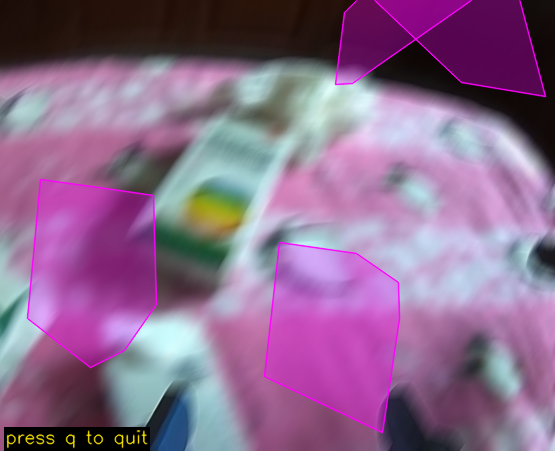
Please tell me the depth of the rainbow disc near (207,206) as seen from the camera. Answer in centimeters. 19.7cm
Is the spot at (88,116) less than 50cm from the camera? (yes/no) yes
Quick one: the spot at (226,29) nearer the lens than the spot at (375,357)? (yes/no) no
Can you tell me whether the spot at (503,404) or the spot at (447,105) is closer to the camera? the spot at (503,404)
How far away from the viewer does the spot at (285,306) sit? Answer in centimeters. 20.3cm
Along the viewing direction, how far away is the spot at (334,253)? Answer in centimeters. 23.2cm
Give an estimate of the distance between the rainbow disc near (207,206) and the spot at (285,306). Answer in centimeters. 6.6cm
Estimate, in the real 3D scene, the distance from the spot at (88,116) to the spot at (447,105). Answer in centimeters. 34.2cm
